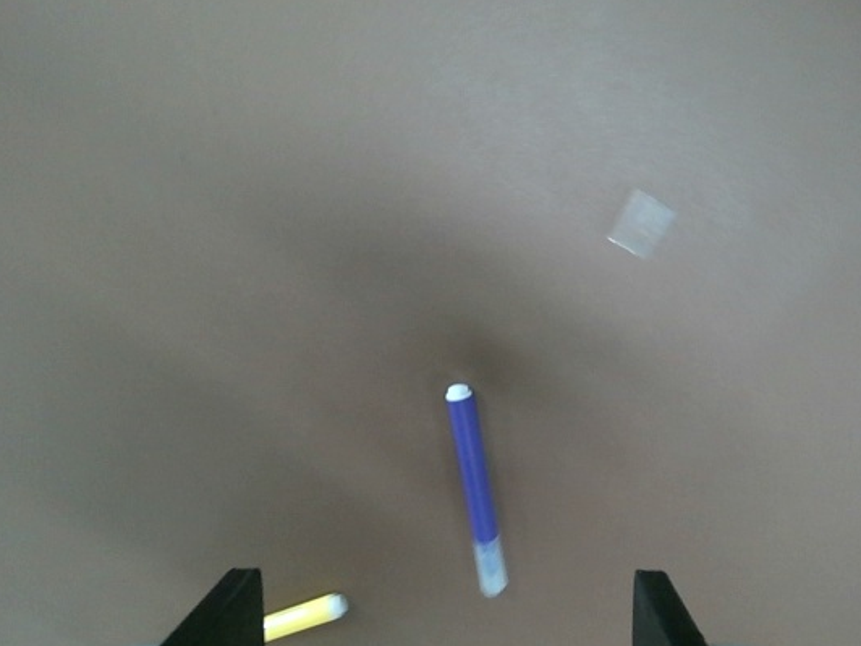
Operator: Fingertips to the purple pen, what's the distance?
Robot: Roughly 20.1 cm.
